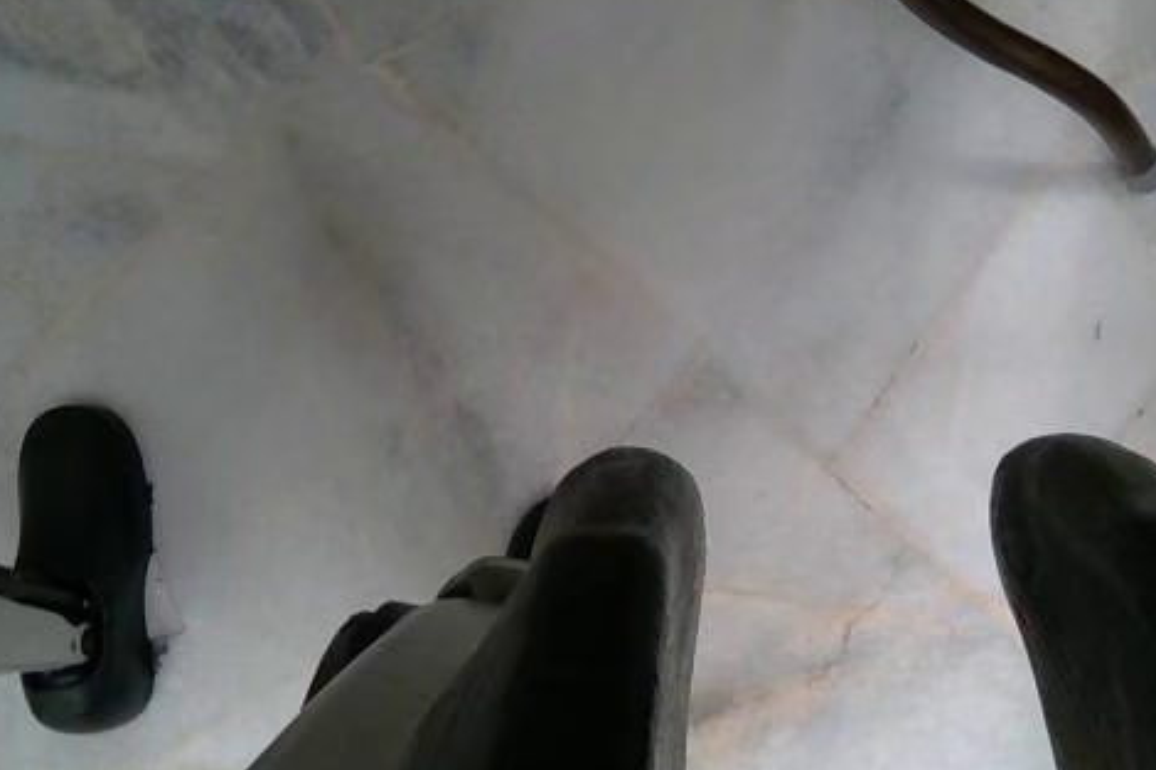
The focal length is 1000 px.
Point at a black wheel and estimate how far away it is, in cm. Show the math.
Location: (84, 488)
Endpoints: (81, 406), (86, 731)
Apparent span = sqrt((86 - 81)^2 + (731 - 406)^2) = 325 px
Actual span: about 19.7 cm
Distance = focal length * actual span / apparent span = 1000 * 19.7 / 325 = 60.6 cm
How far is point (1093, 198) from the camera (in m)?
0.652
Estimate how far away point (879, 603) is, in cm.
64.7
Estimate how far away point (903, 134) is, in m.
0.643
